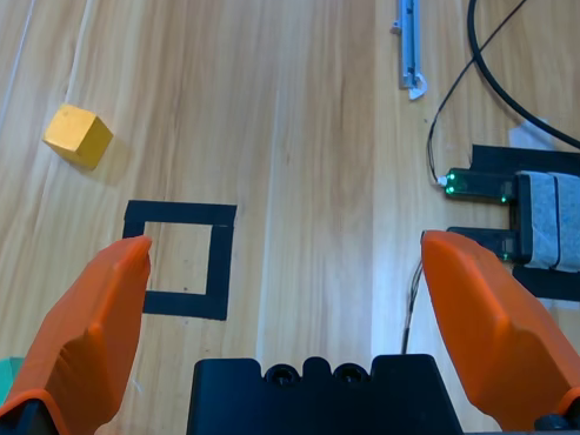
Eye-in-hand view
Input: Estimate the depth separation of the spot at pixel <7, 40> relative to the spot at pixel <310, 338>. Report lengths in cm. Return JSON.
Output: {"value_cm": 11}
Input: What's the camera's distance to the square located at <220, 270>? Report lengths in cm. Return JSON.
Output: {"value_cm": 40}
Input: Give me the direct distance from the square located at <220, 270> to the spot at pixel <477, 205>. Report lengths in cm. Return JSON.
Output: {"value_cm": 22}
Input: Quick one: depth of the spot at pixel <477, 205>? Report lengths in cm. Return JSON.
Output: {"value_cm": 40}
Input: Which of the spot at pixel <441, 407> and the spot at pixel <470, 281> is the camera farther from? Return JSON.
Output: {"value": "spot at pixel <470, 281>"}
Input: I'm wondering how far the spot at pixel <7, 40> is from the spot at pixel <422, 146>. Report lengths in cm. Return JSON.
Output: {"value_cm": 45}
Input: Guess how far the spot at pixel <311, 390> is from the lens. Report lengths in cm. Return JSON.
Output: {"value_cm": 7}
Input: Depth to the spot at pixel <422, 146>, please. Report lengths in cm. Return JSON.
Output: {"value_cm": 42}
